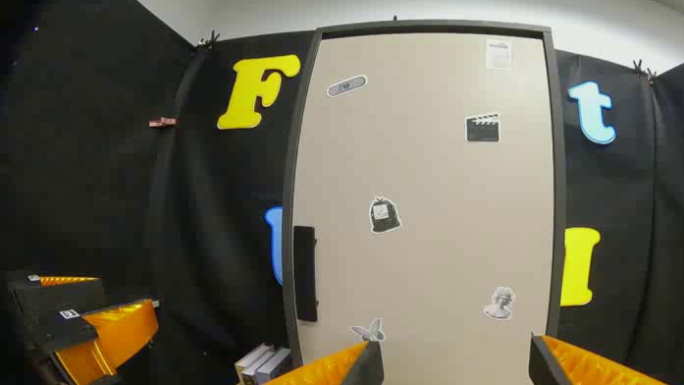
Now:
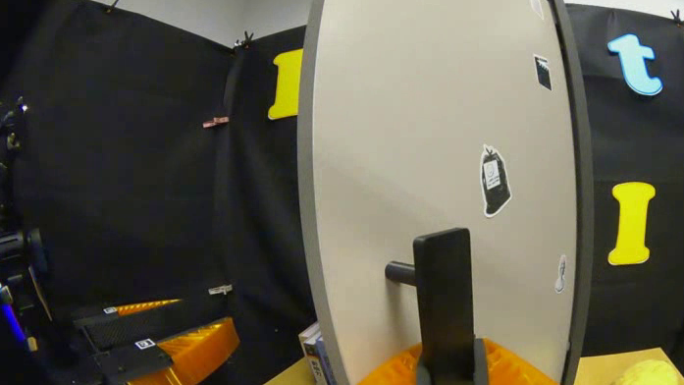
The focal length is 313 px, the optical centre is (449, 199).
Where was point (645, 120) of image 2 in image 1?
[595, 167]
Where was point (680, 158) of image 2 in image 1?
[625, 205]
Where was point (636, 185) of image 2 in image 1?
[582, 230]
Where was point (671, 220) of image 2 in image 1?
[613, 265]
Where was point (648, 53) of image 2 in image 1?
[605, 102]
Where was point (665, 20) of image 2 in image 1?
[627, 69]
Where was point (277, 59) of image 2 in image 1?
[237, 65]
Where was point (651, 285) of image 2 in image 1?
[589, 325]
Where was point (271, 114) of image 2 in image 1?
[220, 123]
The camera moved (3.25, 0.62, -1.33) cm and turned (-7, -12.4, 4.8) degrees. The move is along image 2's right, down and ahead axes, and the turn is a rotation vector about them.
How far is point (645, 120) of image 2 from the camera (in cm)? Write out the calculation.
Match in image 1: (595, 167)
Lens distortion: too large to triangulate
Depth ≈ 78.0 cm
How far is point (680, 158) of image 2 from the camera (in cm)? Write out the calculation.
Match in image 1: (625, 205)
Lens distortion: too large to triangulate
Depth ≈ 76.5 cm
